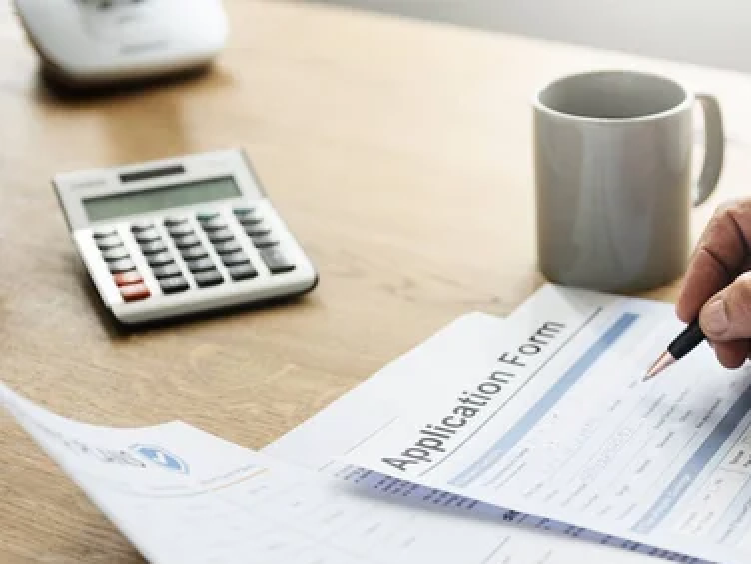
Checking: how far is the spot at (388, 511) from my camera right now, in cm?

78.8

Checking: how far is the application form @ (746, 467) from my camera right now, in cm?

81.7

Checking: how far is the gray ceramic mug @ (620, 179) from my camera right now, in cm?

92.1

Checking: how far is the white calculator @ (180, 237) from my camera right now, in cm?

95.3

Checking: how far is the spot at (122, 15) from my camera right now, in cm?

114.2

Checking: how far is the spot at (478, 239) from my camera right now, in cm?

98.6

